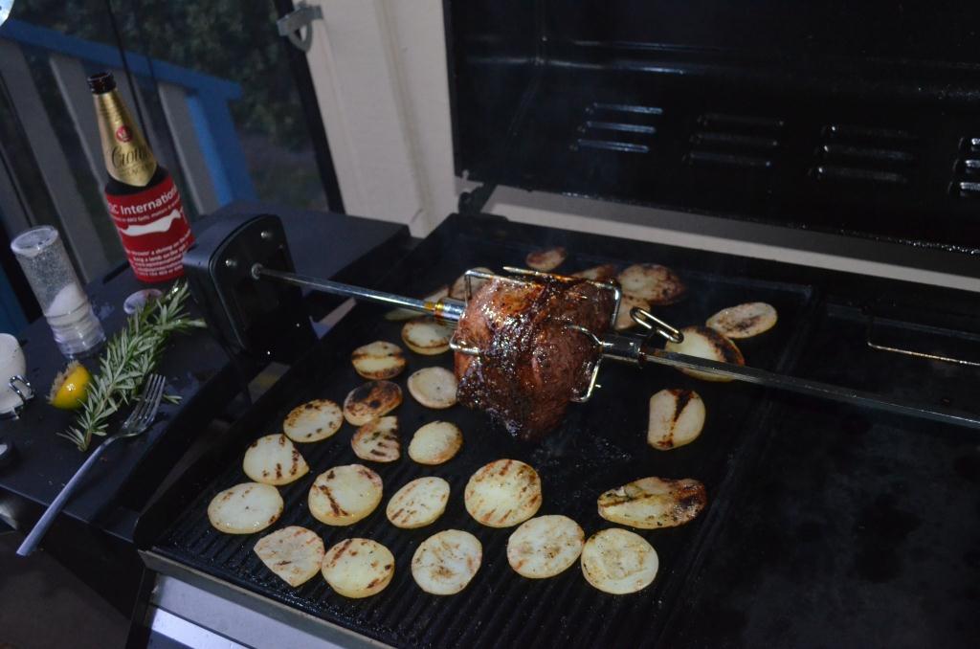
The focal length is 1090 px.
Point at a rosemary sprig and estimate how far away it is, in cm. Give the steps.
Position in the image: (130, 363)
Edge pixels: (74, 441), (186, 284)
Apparent size = √((186 - 74)² + (441 - 284)²) = 193 px
True size ≈ 16.6 cm
Distance = focal length · true size / apparent size = 1090 · 16.6 / 193 = 93.8 cm
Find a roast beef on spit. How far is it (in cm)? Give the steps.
Position in the image: (530, 349)
Edge pixels: (479, 408), (585, 280)
Apparent size = √((585 - 479)² + (408 - 280)²) = 166 px
True size ≈ 13.3 cm
Distance = focal length · true size / apparent size = 1090 · 13.3 / 166 = 87.3 cm
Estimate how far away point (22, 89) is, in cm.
120.0
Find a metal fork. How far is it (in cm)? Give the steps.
Position in the image: (124, 432)
Edge pixels: (16, 553), (162, 376)
Apparent size = √((162 - 16)² + (553 - 376)²) = 229 px
True size ≈ 18.8 cm
Distance = focal length · true size / apparent size = 1090 · 18.8 / 229 = 89.5 cm
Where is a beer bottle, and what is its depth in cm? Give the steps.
Position in the image: (139, 190)
Edge pixels: (100, 73), (168, 279)
Apparent size = √((168 - 100)² + (279 - 73)²) = 217 px
True size ≈ 20.2 cm
Distance = focal length · true size / apparent size = 1090 · 20.2 / 217 = 101.5 cm
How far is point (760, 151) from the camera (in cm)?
98.4
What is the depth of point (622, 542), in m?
0.821
